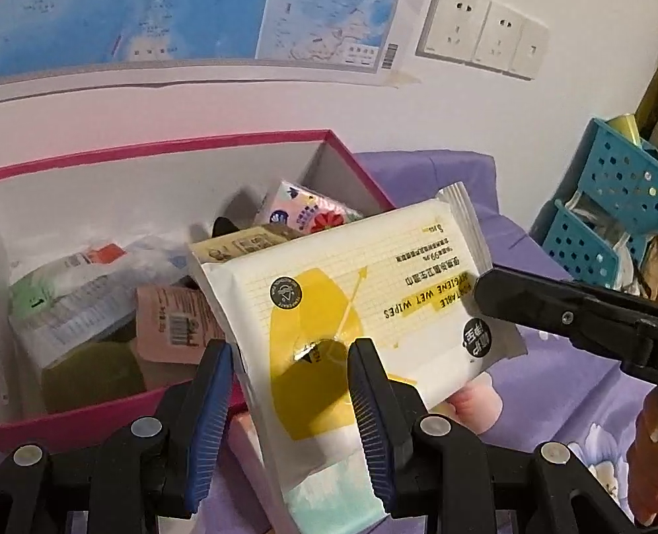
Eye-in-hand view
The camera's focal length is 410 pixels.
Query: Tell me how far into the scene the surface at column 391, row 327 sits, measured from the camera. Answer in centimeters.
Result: around 14.4cm
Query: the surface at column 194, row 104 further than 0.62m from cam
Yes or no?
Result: no
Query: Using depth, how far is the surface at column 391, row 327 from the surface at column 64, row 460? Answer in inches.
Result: around 4.4in
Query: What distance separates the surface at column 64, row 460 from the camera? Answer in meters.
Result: around 0.064m
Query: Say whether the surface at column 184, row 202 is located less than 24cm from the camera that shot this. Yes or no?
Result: no
